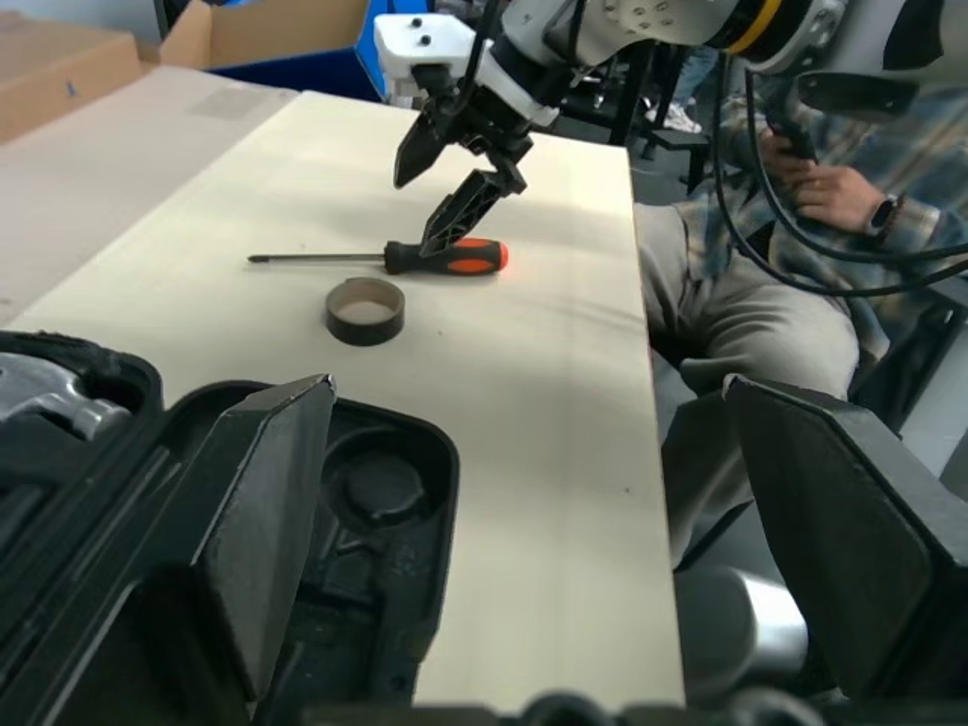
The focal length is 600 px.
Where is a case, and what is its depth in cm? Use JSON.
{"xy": [227, 560], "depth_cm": 6.2}
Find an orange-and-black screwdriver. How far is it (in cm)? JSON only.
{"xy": [469, 257], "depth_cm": 43.5}
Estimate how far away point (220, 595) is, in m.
0.061
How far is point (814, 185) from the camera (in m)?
0.855
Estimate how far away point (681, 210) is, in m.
1.001
